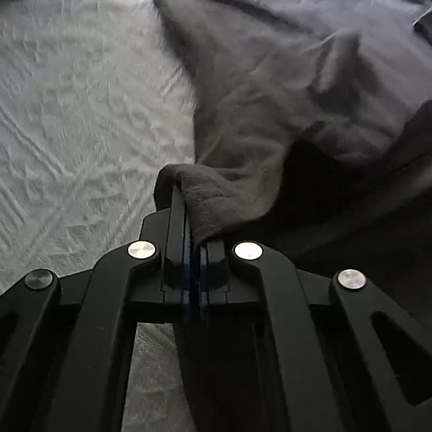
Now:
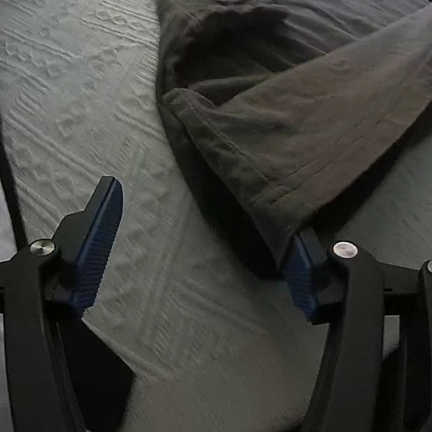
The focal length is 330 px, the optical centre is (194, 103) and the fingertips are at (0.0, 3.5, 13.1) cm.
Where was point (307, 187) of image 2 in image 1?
out of view
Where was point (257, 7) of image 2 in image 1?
[335, 138]
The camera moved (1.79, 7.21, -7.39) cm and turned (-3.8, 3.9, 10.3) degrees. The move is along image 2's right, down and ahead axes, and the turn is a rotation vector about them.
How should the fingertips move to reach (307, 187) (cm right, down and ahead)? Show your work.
Match in image 1: out of view, so can't triangulate
Depth ≈ 12.3 cm
Right of the camera ≈ 4.5 cm
Down from the camera ≈ 3.4 cm
From the fingertips = (right, down, depth) - fingertips = (4.5, 3.4, 12.3) - (0.0, 3.5, 13.1) = (4.5, -0.1, -0.8) cm
Between the fingers? maybe
